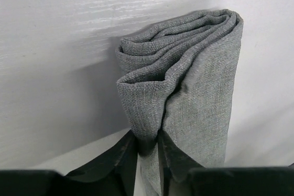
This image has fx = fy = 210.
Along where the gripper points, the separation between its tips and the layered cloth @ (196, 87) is 20 mm.
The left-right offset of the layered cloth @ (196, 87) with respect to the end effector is 34 mm to the right.
